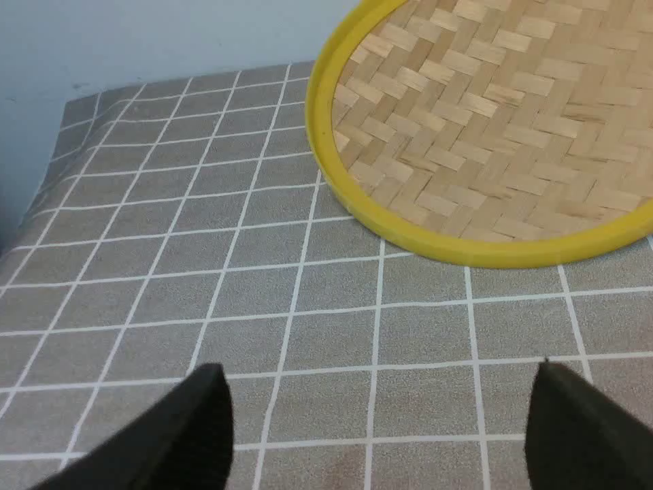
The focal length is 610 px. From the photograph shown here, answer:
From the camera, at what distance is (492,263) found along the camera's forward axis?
1.054 feet

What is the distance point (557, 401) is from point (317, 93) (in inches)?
13.32

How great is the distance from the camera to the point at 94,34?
562mm

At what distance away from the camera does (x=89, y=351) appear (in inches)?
13.28

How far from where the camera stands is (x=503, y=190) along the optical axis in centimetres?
35.5

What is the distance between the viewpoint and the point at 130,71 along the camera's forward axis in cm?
58.5

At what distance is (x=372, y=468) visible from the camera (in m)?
0.25

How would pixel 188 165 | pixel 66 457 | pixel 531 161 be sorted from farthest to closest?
pixel 188 165, pixel 531 161, pixel 66 457

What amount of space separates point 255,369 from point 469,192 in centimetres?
16.0

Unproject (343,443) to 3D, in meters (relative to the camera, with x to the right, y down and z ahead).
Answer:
(0.008, 0.085, 0.263)

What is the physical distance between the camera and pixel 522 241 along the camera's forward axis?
1.065ft

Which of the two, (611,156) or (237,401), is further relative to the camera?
(611,156)

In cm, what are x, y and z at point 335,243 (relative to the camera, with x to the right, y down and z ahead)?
(0.5, -0.1, 36.3)

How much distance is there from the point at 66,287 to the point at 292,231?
0.455ft

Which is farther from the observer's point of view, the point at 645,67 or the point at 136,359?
the point at 645,67

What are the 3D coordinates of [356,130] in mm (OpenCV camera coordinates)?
(19, -74, 398)

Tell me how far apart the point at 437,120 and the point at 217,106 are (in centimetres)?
20.8

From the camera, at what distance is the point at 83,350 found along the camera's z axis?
0.34 meters

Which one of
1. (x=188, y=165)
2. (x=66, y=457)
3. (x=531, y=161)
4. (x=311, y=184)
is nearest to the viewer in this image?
(x=66, y=457)

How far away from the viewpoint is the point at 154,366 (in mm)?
320

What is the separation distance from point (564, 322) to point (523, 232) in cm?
6.2

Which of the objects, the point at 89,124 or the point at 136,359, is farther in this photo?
the point at 89,124

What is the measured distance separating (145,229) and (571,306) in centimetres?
26.8
